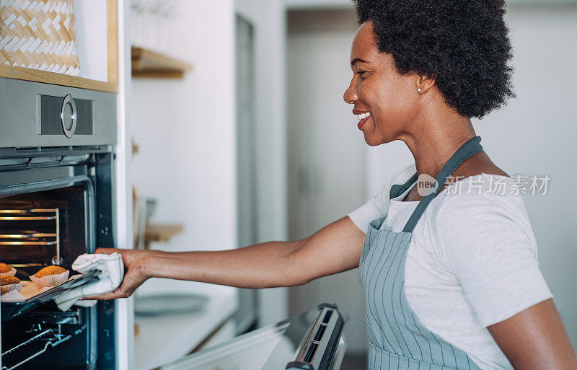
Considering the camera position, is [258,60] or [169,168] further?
[258,60]

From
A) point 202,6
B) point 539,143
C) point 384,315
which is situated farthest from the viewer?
point 539,143

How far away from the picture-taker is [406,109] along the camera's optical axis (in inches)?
42.3

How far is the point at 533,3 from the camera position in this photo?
318 cm

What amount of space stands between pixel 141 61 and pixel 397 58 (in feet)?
3.88

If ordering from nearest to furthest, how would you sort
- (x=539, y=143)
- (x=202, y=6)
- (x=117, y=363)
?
(x=117, y=363)
(x=202, y=6)
(x=539, y=143)

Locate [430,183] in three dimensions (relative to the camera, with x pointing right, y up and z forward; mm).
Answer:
(269, 3, 1098)

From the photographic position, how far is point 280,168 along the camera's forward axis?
338 centimetres

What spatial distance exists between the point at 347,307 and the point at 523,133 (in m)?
1.52

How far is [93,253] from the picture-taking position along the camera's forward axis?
1.19 meters

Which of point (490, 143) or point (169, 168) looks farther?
point (490, 143)

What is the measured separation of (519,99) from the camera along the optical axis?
10.5 feet

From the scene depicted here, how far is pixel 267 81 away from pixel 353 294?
1.46 meters

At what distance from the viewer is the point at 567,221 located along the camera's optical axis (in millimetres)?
3182

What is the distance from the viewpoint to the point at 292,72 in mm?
3660

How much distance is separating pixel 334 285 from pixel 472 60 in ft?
9.25

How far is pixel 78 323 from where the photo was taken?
1166 mm

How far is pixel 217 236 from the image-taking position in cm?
247

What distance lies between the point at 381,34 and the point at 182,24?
1.55m

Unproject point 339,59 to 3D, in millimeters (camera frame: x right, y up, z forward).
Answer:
(318, 785, 3621)

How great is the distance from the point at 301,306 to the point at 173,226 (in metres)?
1.56

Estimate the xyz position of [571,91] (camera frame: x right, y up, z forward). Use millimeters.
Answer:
(1545, 512, 3160)

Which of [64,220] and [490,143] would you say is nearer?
[64,220]
